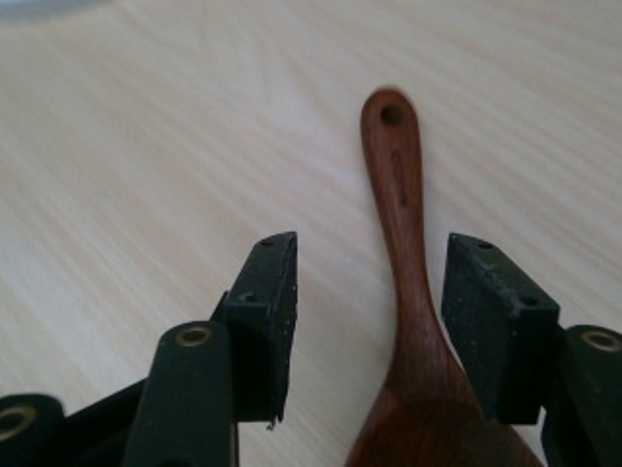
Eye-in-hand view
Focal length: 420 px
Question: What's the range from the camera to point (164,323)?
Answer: Approx. 6.4 inches

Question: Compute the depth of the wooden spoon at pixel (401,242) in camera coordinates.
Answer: Approx. 6.3 inches

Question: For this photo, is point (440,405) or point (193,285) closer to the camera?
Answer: Point (440,405)

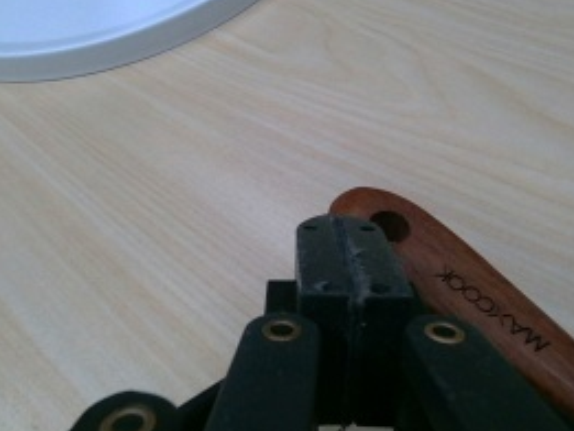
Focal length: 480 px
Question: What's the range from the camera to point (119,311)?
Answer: Approx. 5.0 inches

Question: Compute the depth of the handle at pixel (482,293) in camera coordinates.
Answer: Approx. 3.3 inches

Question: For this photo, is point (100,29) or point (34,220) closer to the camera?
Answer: Point (34,220)

